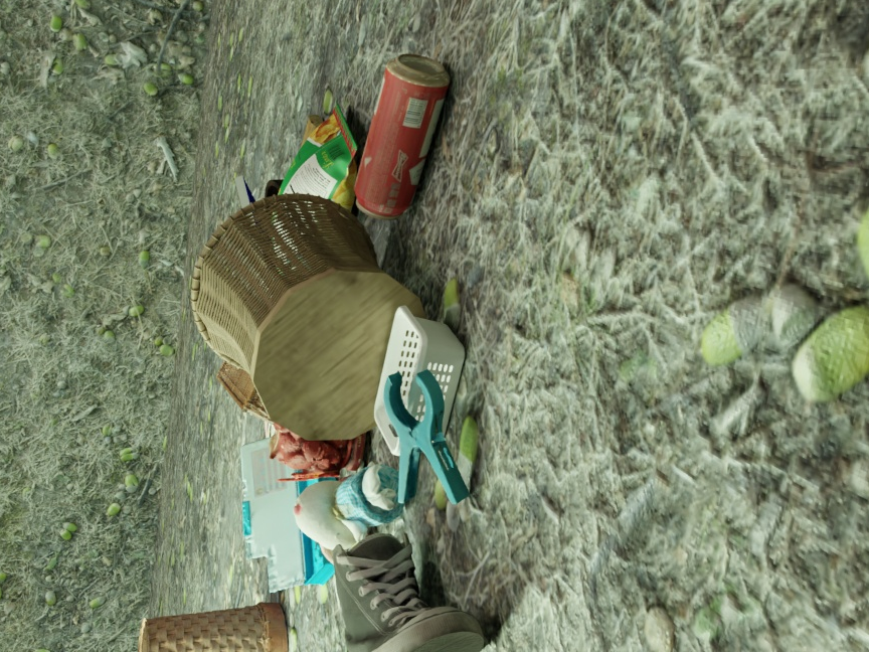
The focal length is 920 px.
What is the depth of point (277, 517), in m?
1.224
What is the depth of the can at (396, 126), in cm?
97.6
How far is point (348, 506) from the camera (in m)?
0.950
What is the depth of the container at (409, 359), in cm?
88.8
